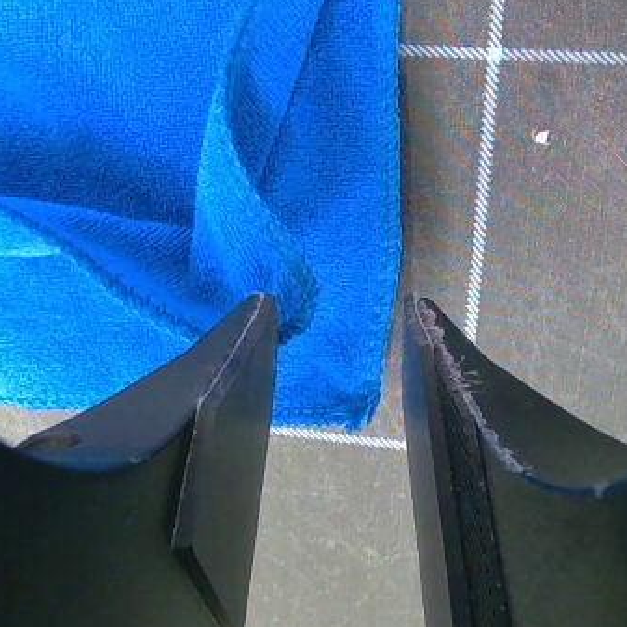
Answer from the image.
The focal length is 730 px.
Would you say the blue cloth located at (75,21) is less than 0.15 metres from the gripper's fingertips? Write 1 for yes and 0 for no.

1

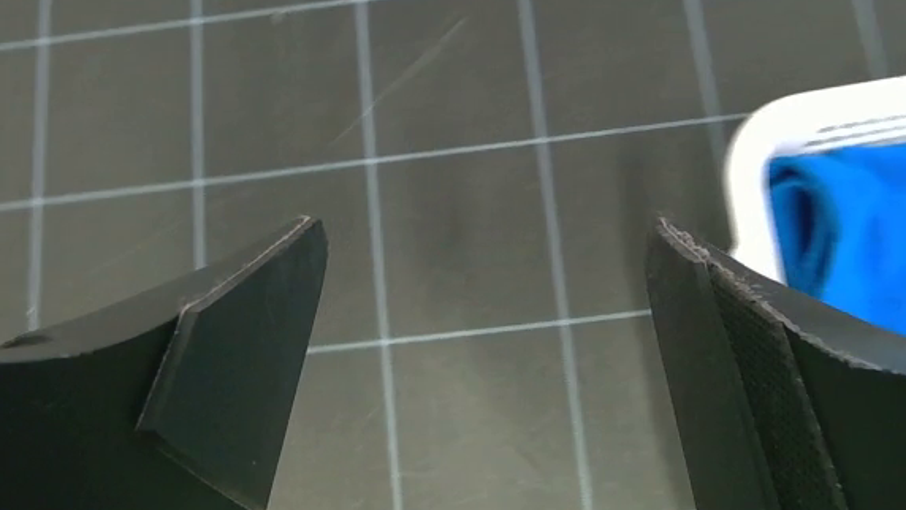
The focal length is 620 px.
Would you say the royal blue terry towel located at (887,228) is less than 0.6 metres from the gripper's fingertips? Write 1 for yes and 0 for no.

1

